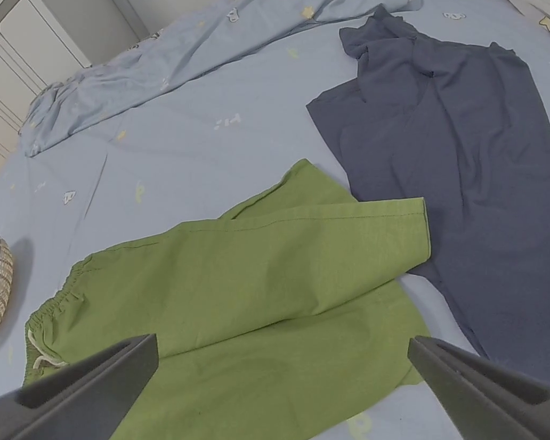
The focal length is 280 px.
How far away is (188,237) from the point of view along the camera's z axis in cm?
32.6

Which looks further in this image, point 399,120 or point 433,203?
point 399,120

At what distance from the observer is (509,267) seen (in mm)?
207

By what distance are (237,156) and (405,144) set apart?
239 mm

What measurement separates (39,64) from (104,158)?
1080 mm

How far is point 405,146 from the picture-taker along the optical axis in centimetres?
31.0

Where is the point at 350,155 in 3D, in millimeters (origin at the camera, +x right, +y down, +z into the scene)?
(96, -81, 337)

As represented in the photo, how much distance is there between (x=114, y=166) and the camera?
20.62 inches

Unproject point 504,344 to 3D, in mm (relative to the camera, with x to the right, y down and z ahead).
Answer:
(191, 106, 179)

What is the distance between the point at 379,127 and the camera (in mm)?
338

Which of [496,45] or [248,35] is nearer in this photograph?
[496,45]

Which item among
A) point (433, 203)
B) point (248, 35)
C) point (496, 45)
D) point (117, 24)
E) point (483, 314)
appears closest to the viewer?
point (483, 314)

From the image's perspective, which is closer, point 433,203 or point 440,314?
point 440,314

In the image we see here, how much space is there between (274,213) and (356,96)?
23.5 cm

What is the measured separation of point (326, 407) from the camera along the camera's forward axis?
0.695 feet

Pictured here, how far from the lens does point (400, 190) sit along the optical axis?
289 millimetres

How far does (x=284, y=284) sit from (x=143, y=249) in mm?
225

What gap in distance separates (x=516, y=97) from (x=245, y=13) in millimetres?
612

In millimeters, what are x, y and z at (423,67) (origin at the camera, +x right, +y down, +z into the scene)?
(228, -230, 354)

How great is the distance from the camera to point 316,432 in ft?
0.67

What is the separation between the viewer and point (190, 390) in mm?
253

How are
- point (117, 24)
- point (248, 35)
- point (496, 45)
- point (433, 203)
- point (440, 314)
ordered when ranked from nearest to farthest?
point (440, 314), point (433, 203), point (496, 45), point (248, 35), point (117, 24)

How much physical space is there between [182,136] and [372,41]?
37.9cm
